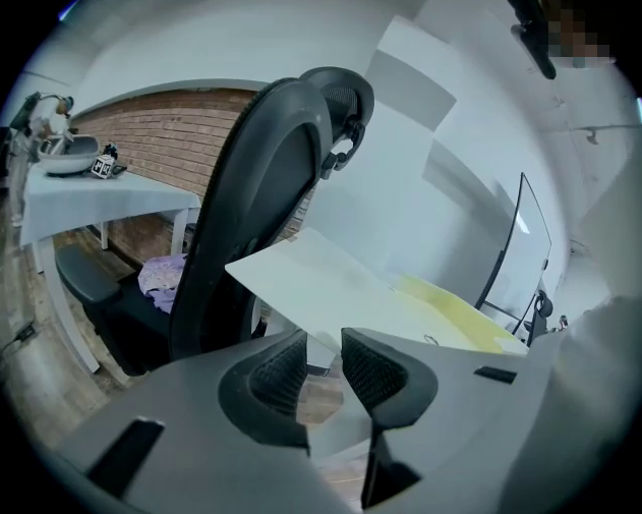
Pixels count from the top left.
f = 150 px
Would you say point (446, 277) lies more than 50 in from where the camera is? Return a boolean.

False

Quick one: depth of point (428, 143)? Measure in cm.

51.5 cm

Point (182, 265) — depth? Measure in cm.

46.5 cm

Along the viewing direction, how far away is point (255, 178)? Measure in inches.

5.3 in

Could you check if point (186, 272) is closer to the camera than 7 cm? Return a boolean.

False

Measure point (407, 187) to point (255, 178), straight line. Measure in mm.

656 mm

